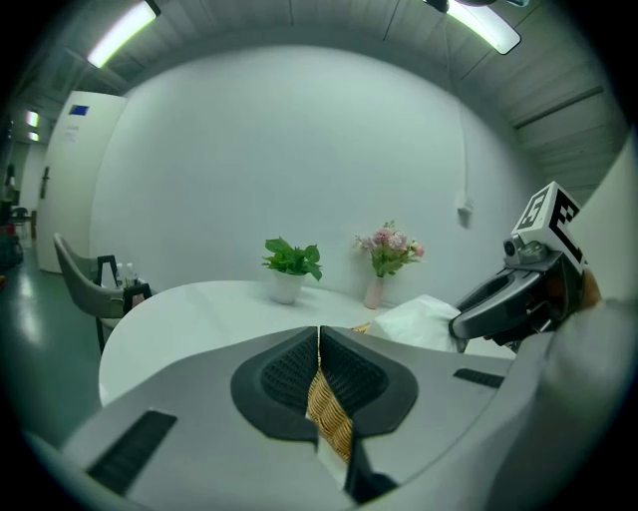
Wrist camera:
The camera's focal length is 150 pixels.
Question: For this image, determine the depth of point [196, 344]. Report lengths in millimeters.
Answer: The camera is 199 millimeters from point [196, 344].

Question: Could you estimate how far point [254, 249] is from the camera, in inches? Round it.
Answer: Estimated at 25 inches.

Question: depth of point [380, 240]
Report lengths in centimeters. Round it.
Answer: Roughly 49 centimeters from the viewpoint.

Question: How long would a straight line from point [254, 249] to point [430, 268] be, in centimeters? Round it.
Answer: Just about 85 centimeters.

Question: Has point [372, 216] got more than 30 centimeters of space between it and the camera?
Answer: Yep.

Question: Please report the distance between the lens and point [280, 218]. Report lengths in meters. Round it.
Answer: Close to 0.61 meters.

